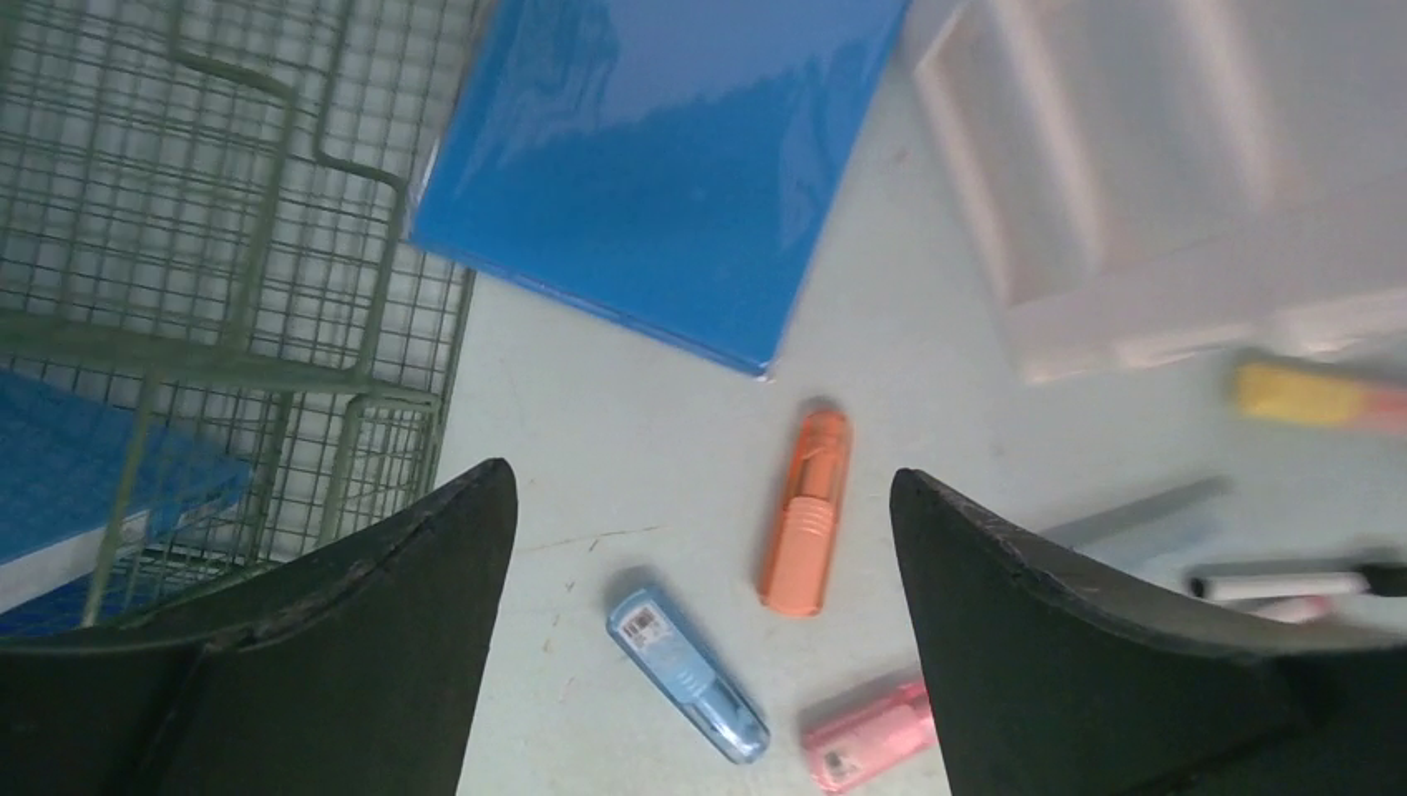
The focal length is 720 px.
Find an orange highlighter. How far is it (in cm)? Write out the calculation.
Pixel: (808, 518)
Endpoints: (786, 613), (830, 409)
Apparent span = sqrt((830 - 786)**2 + (613 - 409)**2) = 209 px
Real span ~ 8.5 cm
Distance = focal length * real span / apparent span = 720 * 8.5 / 209 = 29.3 cm
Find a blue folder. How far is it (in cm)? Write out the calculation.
Pixel: (632, 178)
Endpoints: (476, 55), (835, 190)
Apparent span = sqrt((835 - 476)**2 + (190 - 55)**2) = 384 px
Real span ~ 15.9 cm
Distance = focal length * real span / apparent span = 720 * 15.9 / 384 = 29.8 cm
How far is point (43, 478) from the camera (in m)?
0.230
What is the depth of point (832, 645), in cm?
30.3
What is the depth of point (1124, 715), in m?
0.066
